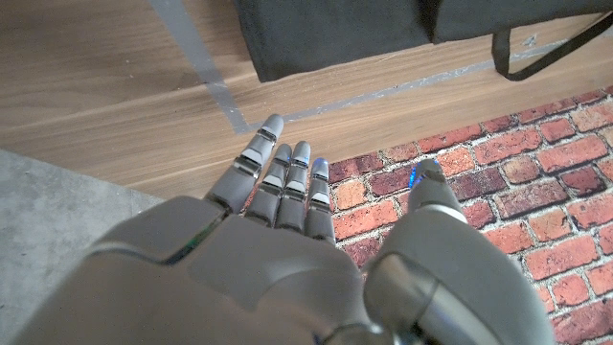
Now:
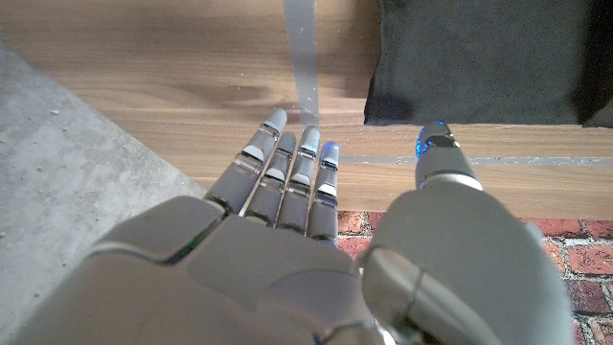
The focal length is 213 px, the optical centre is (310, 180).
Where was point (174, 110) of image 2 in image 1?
[70, 117]
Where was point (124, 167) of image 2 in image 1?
[35, 193]
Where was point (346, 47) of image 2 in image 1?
[219, 12]
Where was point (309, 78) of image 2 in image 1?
[199, 50]
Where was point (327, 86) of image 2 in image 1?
[219, 55]
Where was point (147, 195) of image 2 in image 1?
[78, 215]
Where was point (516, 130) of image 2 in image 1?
[397, 58]
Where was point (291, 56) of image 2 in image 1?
[170, 31]
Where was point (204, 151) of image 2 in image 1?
[126, 153]
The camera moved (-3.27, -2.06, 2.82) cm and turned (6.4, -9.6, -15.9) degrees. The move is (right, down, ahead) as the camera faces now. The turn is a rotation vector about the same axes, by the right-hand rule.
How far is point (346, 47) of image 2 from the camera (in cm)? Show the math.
Same point in image 1: (219, 12)
Lens distortion: small, but non-square pixels can throw off triangulation
Estimated depth ≈ 14.4 cm
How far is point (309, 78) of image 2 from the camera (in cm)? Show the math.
Same point in image 1: (199, 50)
Lens distortion: small, but non-square pixels can throw off triangulation
Estimated depth ≈ 16.9 cm
